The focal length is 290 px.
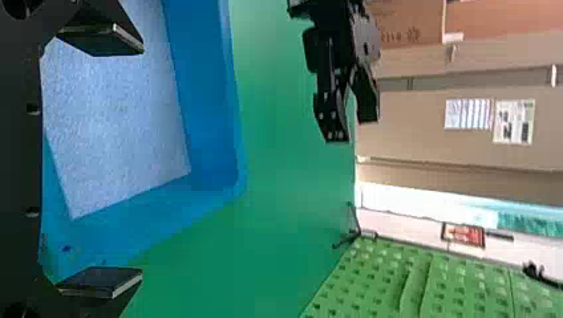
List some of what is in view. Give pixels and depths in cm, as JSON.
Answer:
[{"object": "blue bin", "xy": [206, 85], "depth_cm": 37.5}]

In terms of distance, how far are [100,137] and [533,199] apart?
8.286ft

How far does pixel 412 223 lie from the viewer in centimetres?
147.2

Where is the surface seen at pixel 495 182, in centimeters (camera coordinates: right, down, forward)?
(153.4, 14.9, 204.3)

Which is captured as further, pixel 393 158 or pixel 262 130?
pixel 393 158

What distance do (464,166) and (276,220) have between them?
202.8cm

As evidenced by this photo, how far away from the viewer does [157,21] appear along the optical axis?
0.363 metres

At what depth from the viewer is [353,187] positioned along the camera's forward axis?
1121mm

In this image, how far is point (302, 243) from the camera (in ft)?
2.582

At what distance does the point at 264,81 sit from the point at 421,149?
6.792ft

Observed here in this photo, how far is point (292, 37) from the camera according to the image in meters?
0.670

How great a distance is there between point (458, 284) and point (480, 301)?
0.240 ft

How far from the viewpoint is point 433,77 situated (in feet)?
7.509

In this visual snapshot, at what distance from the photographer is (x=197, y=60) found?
369 millimetres

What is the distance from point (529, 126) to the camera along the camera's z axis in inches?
75.49

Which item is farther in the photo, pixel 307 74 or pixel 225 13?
pixel 307 74

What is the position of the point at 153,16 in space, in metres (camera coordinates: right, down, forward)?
(-0.163, -0.183, 0.358)

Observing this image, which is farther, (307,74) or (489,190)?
(489,190)
